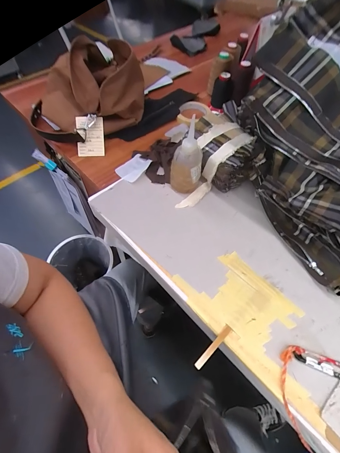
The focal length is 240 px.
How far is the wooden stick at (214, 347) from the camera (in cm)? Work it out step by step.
Edge pixels: (229, 326), (196, 368)
Real size ~ 8.3 cm
Apparent size = sqrt((229 - 196)**2 + (368 - 326)**2) = 53 px
Depth = focal length * real size / apparent size = 240 * 8.3 / 53 = 37.6 cm
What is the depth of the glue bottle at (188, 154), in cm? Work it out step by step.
Edge pixels: (194, 114), (187, 193)
Real size ~ 16.7 cm
Apparent size = sqrt((194 - 187)**2 + (193 - 114)**2) = 79 px
Depth = focal length * real size / apparent size = 240 * 16.7 / 79 = 50.7 cm
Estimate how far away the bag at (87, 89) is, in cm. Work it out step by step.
Edge pixels: (32, 109), (144, 108)
Real size ~ 28.6 cm
Apparent size = sqrt((144 - 32)**2 + (109 - 108)**2) = 112 px
Depth = focal length * real size / apparent size = 240 * 28.6 / 112 = 61.3 cm
